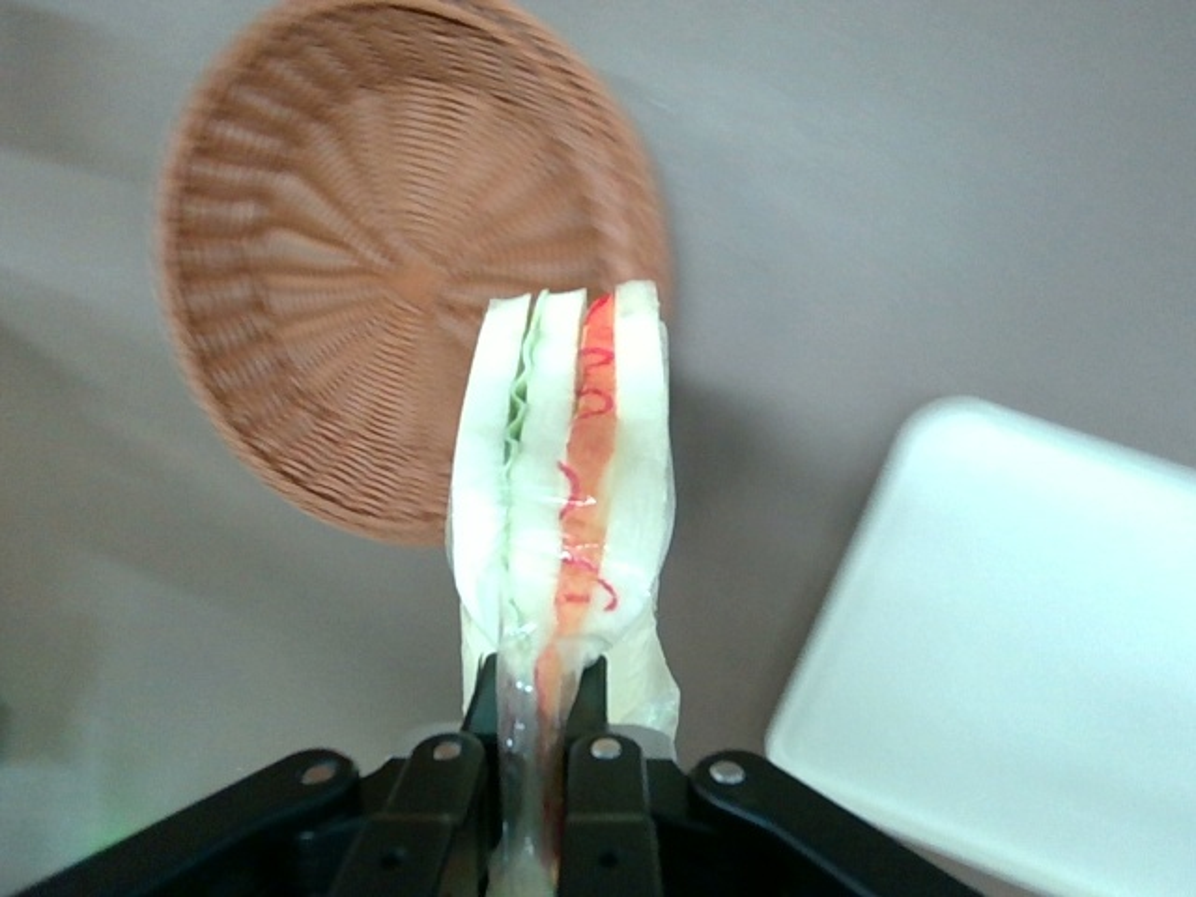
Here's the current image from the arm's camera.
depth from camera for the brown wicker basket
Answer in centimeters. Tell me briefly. Around 42.1 cm.
